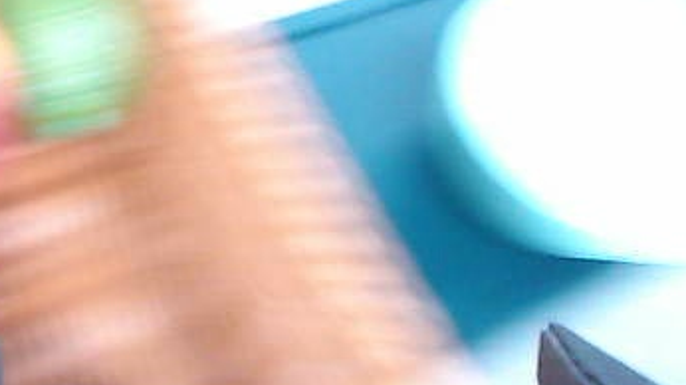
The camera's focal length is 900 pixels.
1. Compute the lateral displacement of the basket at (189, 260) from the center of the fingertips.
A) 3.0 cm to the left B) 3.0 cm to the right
A) 3.0 cm to the left
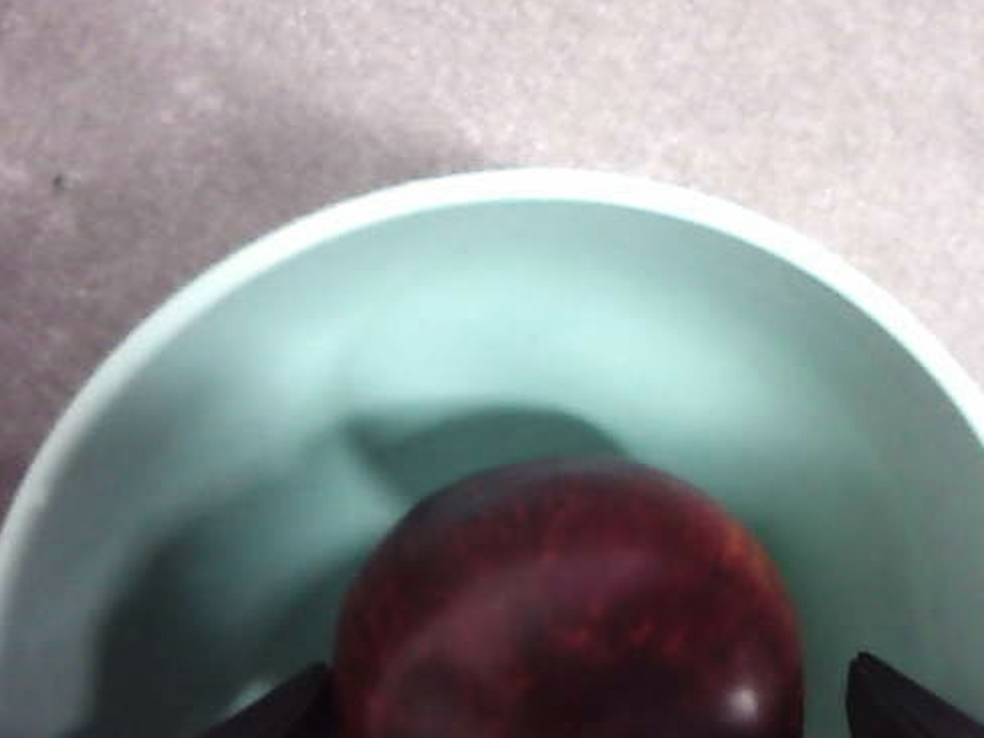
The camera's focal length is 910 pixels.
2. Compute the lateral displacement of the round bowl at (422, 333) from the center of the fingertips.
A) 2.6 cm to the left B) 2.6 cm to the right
A) 2.6 cm to the left
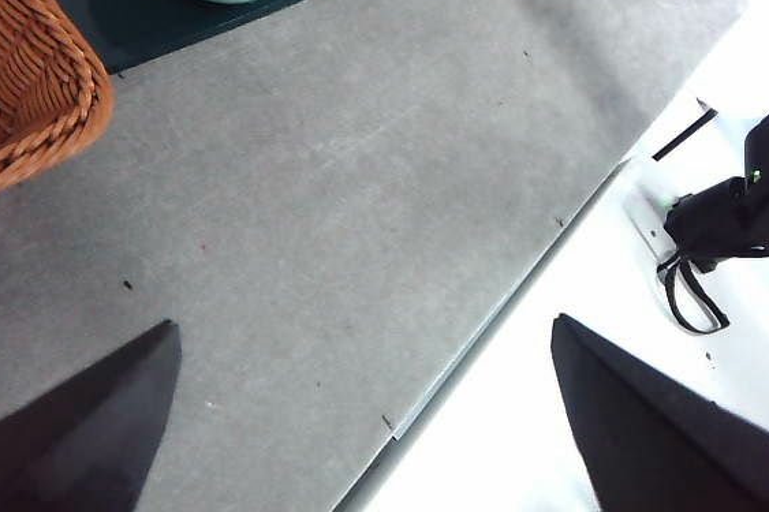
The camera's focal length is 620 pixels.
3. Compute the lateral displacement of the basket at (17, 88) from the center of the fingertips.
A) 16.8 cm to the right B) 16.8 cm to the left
B) 16.8 cm to the left
